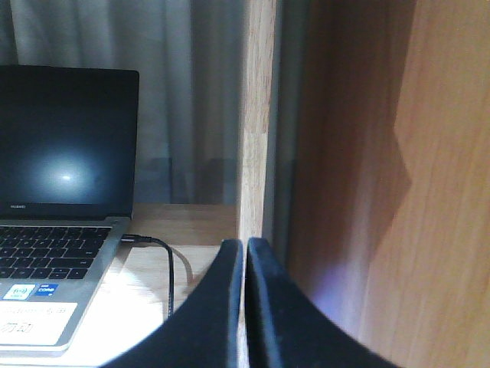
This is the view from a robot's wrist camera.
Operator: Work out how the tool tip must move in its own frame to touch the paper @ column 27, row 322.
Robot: Left by 7.5 in, down by 7.0 in, forward by 6.7 in
